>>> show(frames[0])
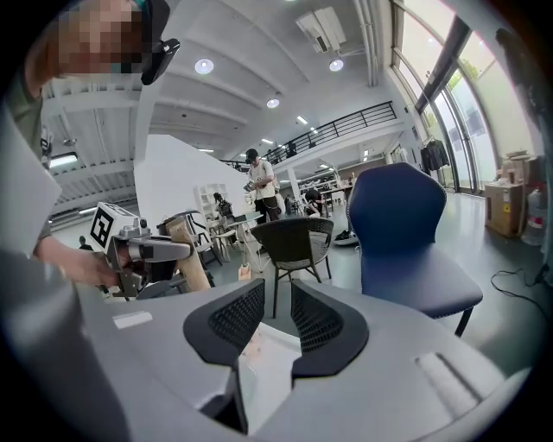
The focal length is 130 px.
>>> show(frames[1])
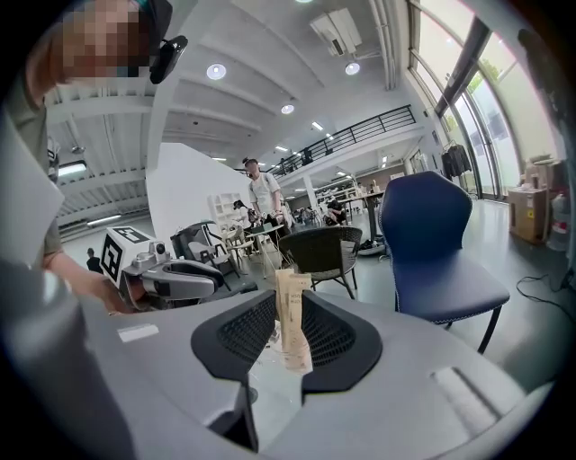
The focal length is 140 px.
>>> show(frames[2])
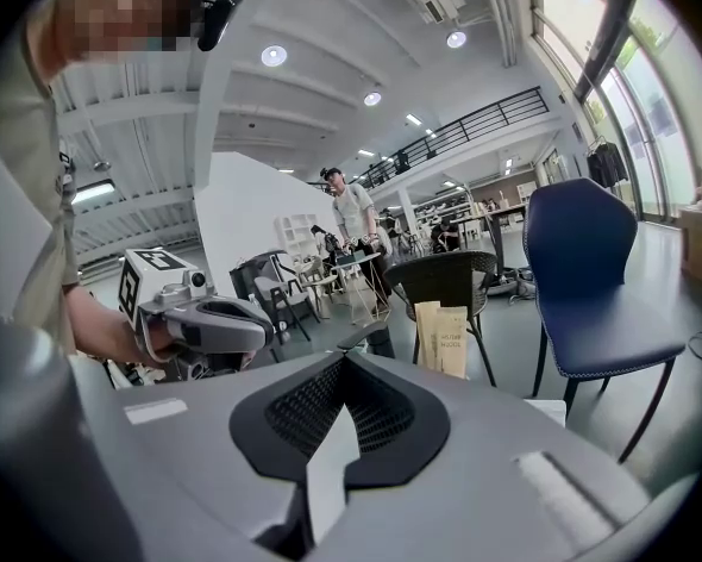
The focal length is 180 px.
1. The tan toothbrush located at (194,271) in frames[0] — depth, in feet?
0.6
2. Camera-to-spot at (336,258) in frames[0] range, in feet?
4.6
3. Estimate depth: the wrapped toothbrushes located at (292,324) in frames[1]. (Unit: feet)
0.8
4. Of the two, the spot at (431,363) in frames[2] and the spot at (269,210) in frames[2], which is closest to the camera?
spot at (431,363) in frames[2]
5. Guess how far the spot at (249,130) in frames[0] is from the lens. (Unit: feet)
20.4
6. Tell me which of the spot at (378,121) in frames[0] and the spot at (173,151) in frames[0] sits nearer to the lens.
spot at (173,151) in frames[0]
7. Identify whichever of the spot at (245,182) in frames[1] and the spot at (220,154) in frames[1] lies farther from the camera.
spot at (220,154) in frames[1]
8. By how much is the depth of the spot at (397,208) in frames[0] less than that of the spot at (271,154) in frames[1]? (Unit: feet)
21.8
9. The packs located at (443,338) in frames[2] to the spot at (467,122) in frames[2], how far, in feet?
20.7
